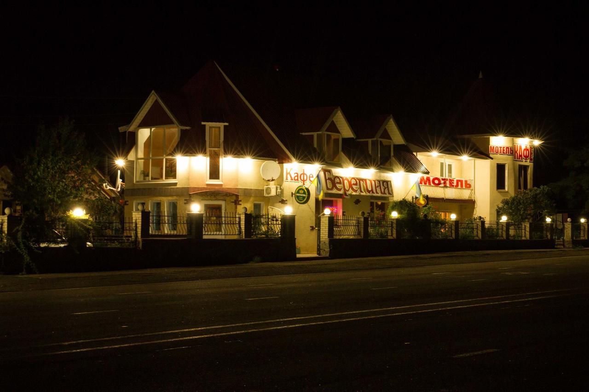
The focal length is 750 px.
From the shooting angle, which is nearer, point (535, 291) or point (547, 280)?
point (535, 291)

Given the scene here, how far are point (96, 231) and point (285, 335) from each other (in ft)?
53.5

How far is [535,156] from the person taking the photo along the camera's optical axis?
247ft

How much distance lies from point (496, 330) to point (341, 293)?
5.96 meters

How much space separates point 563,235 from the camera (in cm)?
4856

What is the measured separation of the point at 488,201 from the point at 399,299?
34.0m

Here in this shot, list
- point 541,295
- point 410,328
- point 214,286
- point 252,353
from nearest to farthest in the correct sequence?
point 252,353, point 410,328, point 541,295, point 214,286

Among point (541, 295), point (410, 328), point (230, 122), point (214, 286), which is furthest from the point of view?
point (230, 122)

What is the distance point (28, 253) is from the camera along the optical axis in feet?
76.9

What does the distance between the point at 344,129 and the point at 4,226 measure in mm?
19647

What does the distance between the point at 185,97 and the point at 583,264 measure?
19.9m

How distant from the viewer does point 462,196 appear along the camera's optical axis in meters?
47.6

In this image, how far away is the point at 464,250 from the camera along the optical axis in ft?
132

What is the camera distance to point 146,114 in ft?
116

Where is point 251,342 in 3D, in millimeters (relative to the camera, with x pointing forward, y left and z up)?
(10156, 589, -1988)

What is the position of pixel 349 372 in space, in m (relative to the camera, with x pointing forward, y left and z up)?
(8.23, -0.60, -1.94)

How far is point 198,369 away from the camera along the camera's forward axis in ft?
27.4

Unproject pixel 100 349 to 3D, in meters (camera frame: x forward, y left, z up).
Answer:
(9.51, 2.47, -1.95)

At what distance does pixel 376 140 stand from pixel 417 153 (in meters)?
5.60

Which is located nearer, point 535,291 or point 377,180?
point 535,291

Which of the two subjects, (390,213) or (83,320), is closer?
(83,320)

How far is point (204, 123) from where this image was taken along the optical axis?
34500mm

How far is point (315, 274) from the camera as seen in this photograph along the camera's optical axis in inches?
973
